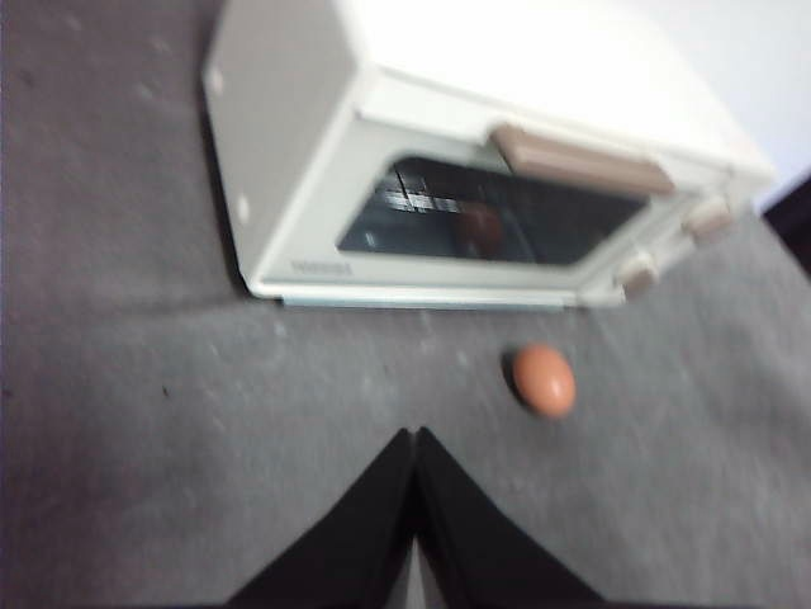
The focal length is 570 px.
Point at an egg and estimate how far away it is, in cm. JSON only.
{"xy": [541, 373], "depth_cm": 44.9}
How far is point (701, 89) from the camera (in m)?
0.458
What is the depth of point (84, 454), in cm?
28.9
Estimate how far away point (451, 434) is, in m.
0.409
